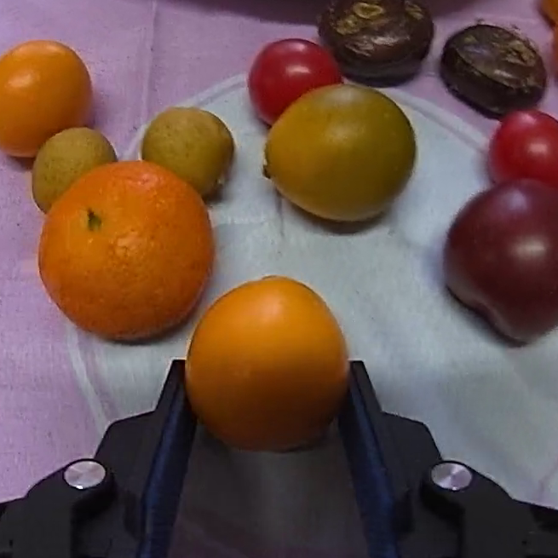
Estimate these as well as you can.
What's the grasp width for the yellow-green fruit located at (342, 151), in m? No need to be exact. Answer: Roughly 0.04 metres
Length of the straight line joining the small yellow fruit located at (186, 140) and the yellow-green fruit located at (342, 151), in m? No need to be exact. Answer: Roughly 0.04 metres
